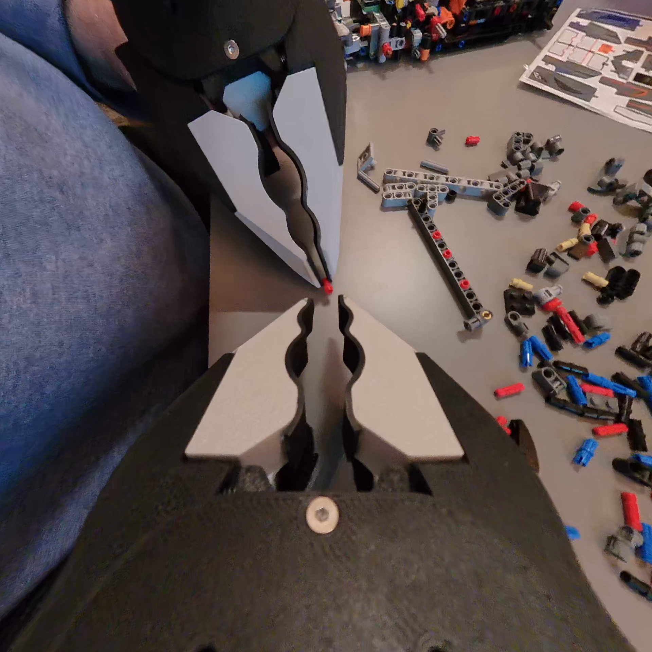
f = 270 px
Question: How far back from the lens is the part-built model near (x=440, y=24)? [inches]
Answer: Estimated at 9.7 in.

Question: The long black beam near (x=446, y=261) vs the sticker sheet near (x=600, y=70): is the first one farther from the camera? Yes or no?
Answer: no

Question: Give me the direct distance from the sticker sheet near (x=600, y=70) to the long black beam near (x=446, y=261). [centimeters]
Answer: About 26.9 cm apart.

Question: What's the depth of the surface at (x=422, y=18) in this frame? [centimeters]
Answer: 24.3 cm or so.

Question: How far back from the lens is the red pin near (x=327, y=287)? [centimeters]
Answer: That's 17.6 cm.

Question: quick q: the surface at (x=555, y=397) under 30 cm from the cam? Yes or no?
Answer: yes

